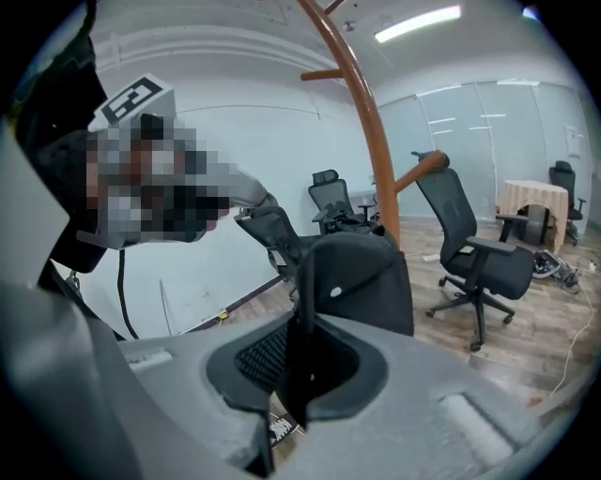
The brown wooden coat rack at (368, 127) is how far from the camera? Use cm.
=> 16.1 cm
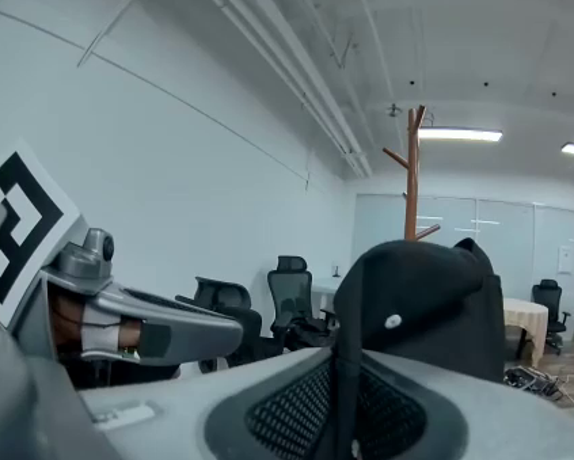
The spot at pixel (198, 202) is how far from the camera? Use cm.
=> 154.1 cm
